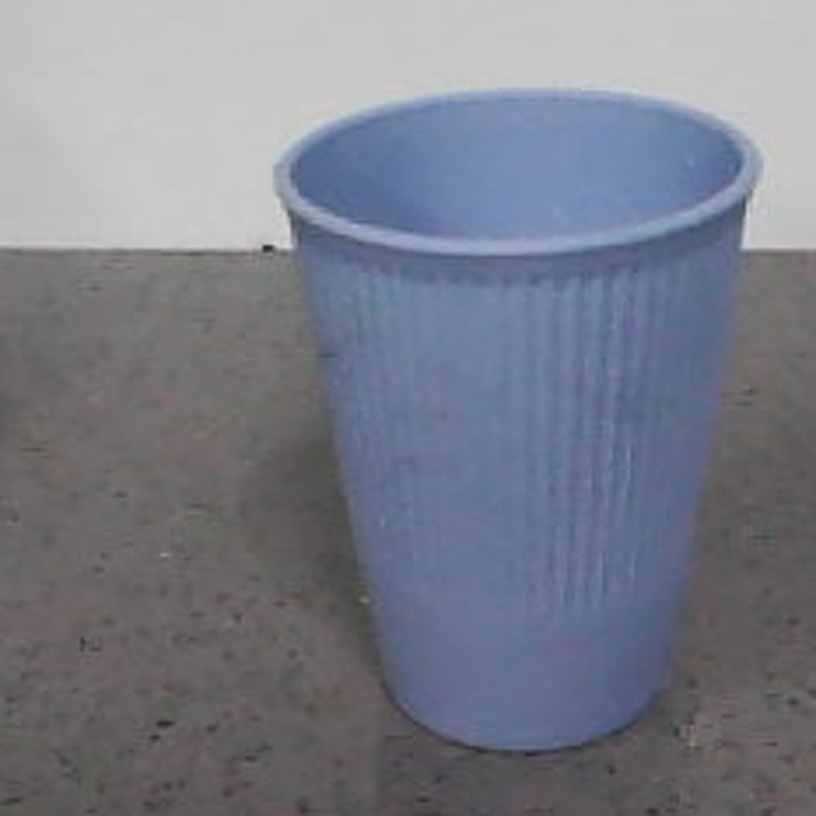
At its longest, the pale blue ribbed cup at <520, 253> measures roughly 12.4 cm.
